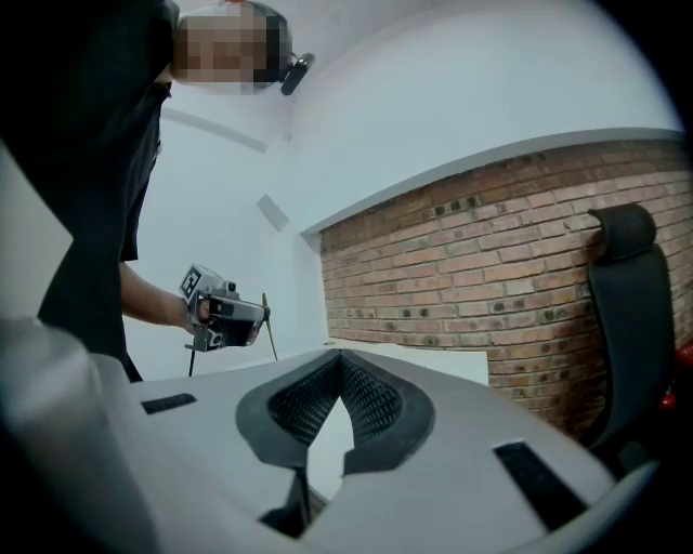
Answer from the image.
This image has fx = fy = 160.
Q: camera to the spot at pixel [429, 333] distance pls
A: 0.623m
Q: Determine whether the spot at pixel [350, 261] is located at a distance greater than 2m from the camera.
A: No
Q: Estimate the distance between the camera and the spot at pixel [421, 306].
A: 0.655m
